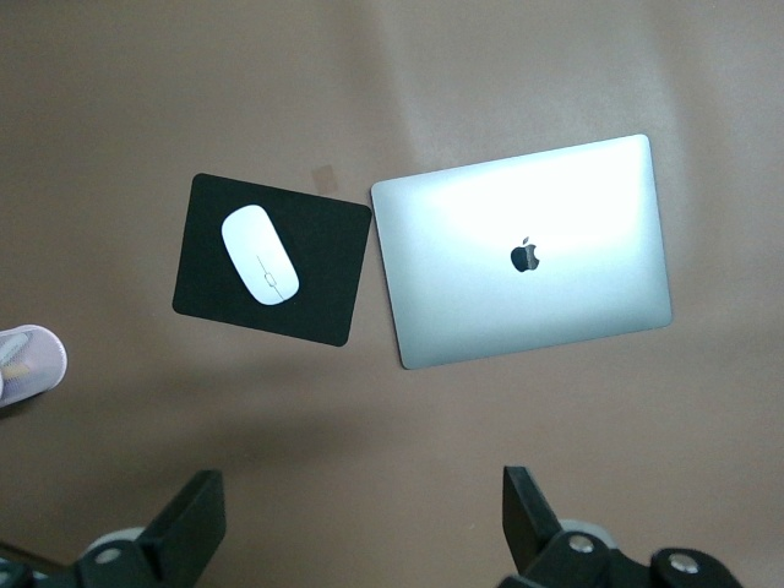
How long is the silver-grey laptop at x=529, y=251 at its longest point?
Roughly 12 inches at its longest.
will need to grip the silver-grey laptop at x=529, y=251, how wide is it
Close to 8 inches.
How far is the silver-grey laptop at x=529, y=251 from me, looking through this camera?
Maybe 21 inches.
